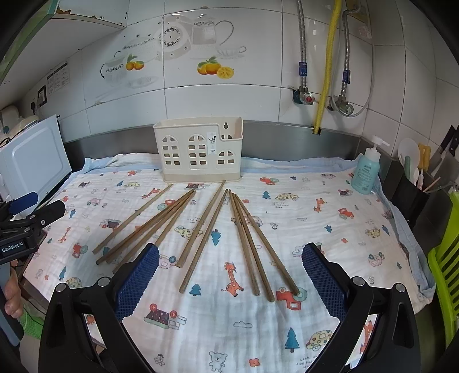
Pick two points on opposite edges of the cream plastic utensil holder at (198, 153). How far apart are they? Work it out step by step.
Physical span ≈ 15.4 cm
Edge pixels: (197, 117), (199, 182)
Span in the image = √((199 - 197)² + (182 - 117)²) = 65 px
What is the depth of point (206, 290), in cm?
21.0
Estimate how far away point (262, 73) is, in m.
0.392
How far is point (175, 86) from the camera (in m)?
0.415
